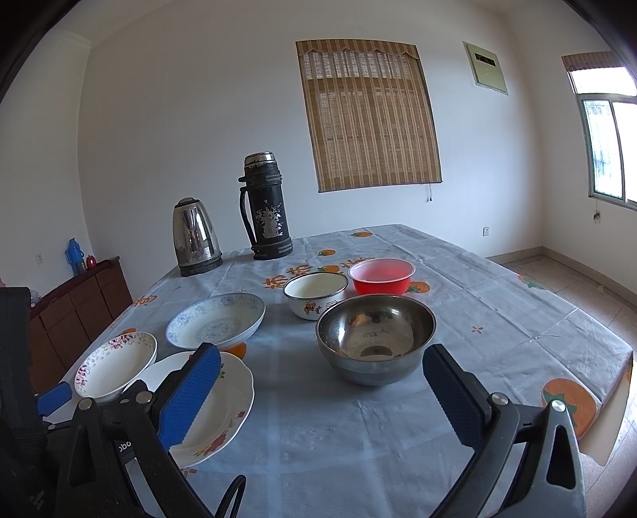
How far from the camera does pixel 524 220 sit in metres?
2.228

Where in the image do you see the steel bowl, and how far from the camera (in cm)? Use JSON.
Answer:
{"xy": [376, 339], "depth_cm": 27.9}

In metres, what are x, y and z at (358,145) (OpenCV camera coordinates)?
(0.329, -1.118, 1.894)

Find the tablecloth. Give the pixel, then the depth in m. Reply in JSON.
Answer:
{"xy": [458, 287], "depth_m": 0.412}

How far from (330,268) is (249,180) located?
37.0 cm

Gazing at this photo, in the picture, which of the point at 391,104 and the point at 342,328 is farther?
the point at 391,104

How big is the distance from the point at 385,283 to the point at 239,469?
31.1 cm

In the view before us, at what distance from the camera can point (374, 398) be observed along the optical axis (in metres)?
0.225

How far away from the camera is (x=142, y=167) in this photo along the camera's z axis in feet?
5.501

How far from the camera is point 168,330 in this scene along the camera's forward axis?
33.8cm

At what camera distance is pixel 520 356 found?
217 mm

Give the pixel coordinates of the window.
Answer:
(605,148)

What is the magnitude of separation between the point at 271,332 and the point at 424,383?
0.775 feet

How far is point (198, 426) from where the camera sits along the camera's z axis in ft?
0.661

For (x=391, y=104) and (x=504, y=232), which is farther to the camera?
(x=504, y=232)

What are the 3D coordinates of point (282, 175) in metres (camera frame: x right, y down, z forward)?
(-0.314, -0.812, 1.890)

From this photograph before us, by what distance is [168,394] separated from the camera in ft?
0.217

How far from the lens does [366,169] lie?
1.971 meters

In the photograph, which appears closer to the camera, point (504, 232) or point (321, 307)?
point (321, 307)

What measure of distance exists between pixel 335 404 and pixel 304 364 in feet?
0.255
